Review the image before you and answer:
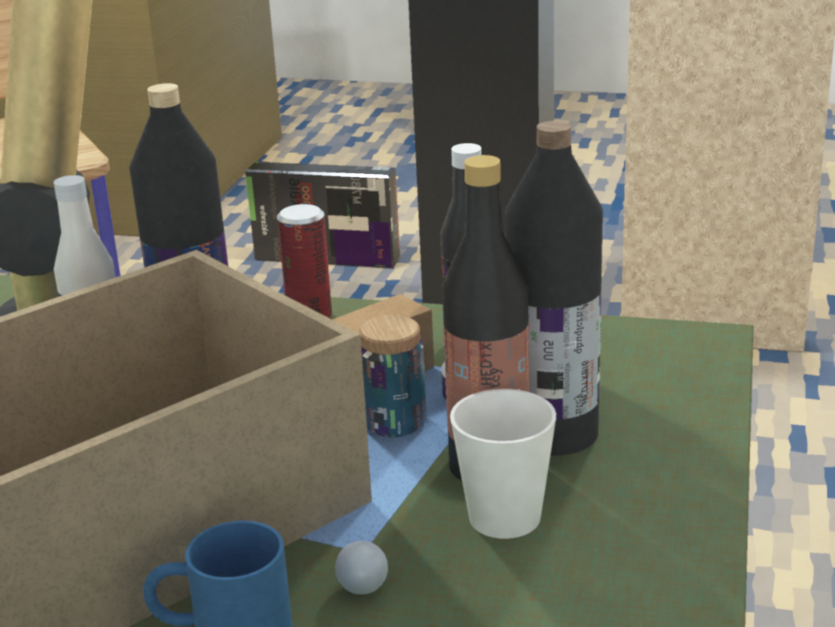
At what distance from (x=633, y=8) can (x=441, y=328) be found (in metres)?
1.167

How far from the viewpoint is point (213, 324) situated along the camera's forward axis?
1284 mm

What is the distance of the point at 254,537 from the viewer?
1.020 m

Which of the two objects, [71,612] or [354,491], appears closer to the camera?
[71,612]

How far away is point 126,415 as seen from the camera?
1.278 m

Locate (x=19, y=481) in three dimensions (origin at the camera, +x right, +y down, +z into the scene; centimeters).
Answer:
(-28.4, 12.0, 92.8)

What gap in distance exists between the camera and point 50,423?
1.223 metres

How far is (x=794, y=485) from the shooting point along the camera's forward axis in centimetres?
222.5

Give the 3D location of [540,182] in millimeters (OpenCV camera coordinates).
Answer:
(107, -114, 1137)

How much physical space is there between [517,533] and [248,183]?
2098 millimetres

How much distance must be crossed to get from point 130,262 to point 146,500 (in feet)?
7.467

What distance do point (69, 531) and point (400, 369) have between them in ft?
1.241

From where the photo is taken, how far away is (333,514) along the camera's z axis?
1.152 m

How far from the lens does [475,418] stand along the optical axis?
114.0 cm

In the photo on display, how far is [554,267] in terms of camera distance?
3.766 feet

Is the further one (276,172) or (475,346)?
(276,172)

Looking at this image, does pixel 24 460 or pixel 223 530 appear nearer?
pixel 223 530
